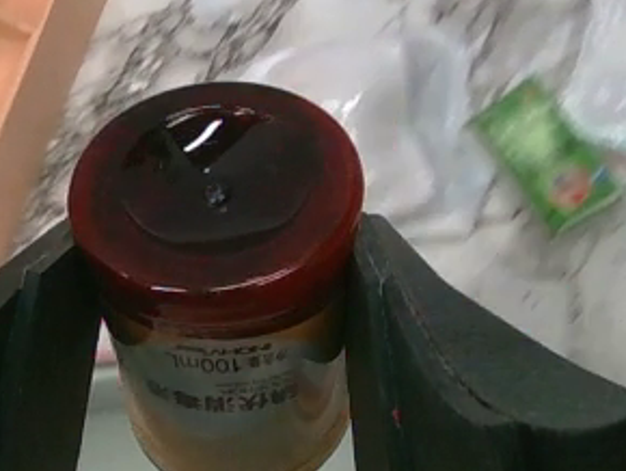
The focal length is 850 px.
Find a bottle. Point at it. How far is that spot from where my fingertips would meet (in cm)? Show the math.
Where the fingertips would meet: pixel (221, 233), depth ≈ 14.9 cm
Bottle: pixel (219, 193), depth ≈ 12.3 cm
Forward = object depth - fingertip depth = 12.3 - 14.9 = -2.6 cm
Right of the fingertips ≈ 0.1 cm
Down from the fingertips ≈ -0.9 cm
Straight-line distance = sqrt(forward^2 + right^2 + down^2) = sqrt((-2.6)^2 + 0.1^2 + (-0.9)^2) = 2.8 cm
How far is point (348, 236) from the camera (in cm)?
12.0
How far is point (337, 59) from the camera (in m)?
0.35
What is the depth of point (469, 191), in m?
0.35
